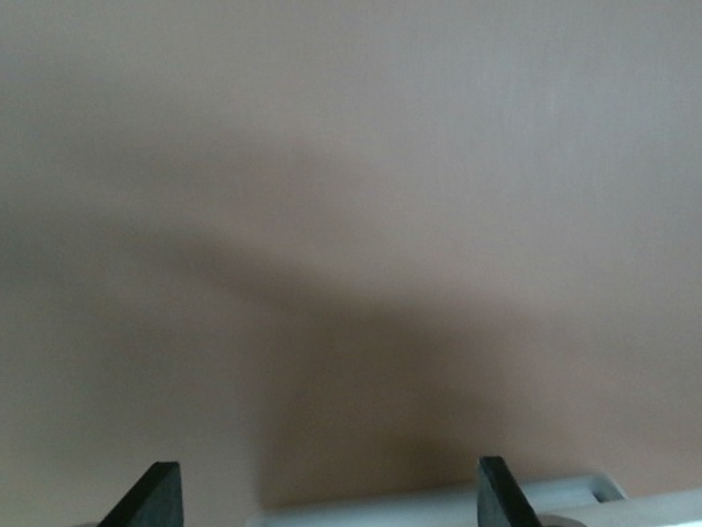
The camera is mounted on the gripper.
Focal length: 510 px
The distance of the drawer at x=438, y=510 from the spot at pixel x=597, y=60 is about 12.9 inches.
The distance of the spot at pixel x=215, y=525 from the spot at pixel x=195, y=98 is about 12.8 inches.
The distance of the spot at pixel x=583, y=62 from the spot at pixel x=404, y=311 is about 7.5 inches.
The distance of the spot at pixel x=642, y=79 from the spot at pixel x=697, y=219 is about 4.0 inches.
